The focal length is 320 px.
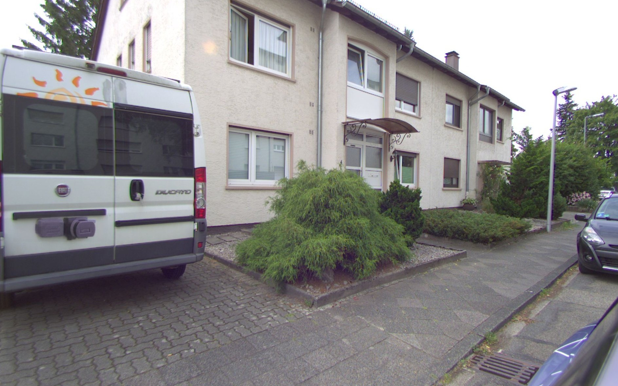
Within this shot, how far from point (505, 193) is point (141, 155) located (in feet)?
44.4

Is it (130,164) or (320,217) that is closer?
(130,164)

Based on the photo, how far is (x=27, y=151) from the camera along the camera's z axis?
2865mm

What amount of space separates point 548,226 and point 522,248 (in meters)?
4.29

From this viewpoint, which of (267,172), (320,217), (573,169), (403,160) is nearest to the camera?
(320,217)

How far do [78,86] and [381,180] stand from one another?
858 centimetres

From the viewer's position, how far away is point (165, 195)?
367cm

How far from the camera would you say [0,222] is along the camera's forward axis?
9.01ft

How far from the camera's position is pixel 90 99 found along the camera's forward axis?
3.21 meters

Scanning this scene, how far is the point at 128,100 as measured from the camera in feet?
11.2

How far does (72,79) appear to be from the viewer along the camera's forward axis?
3.12m

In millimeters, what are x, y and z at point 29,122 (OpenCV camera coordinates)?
(-2481, -599, 2843)

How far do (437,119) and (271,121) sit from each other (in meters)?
8.68

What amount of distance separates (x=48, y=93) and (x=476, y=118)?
17.0 meters

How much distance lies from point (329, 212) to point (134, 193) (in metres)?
2.39

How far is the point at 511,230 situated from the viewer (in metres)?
7.84

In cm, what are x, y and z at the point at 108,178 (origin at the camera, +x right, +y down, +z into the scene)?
(-204, -14, 328)

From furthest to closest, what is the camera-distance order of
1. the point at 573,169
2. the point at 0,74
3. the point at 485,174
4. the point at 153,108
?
the point at 573,169 → the point at 485,174 → the point at 153,108 → the point at 0,74

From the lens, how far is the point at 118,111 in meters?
3.32

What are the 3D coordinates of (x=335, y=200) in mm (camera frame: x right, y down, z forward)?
(373, 96, 4576)

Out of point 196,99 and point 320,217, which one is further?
point 320,217

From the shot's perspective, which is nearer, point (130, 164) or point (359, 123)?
point (130, 164)

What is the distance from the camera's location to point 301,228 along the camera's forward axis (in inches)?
166
